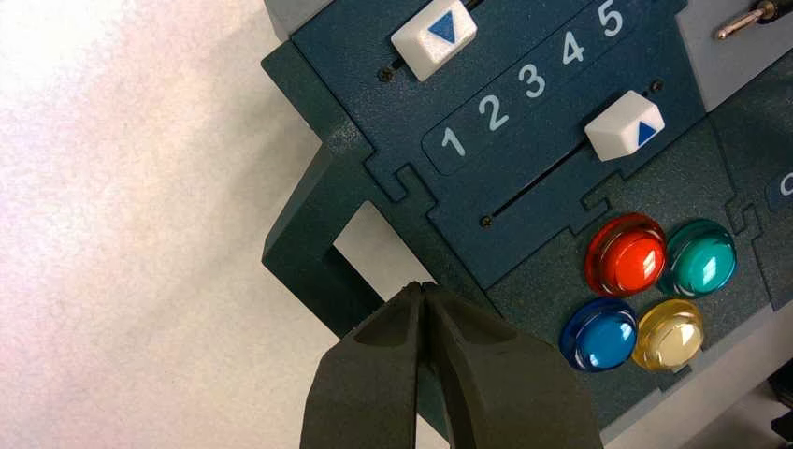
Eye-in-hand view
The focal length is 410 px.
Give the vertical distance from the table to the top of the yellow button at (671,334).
97 millimetres.
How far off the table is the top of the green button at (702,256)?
99 millimetres.
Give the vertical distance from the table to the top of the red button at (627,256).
98 millimetres.
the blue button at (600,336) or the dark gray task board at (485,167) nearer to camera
The dark gray task board.
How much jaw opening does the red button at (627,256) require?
27 millimetres.
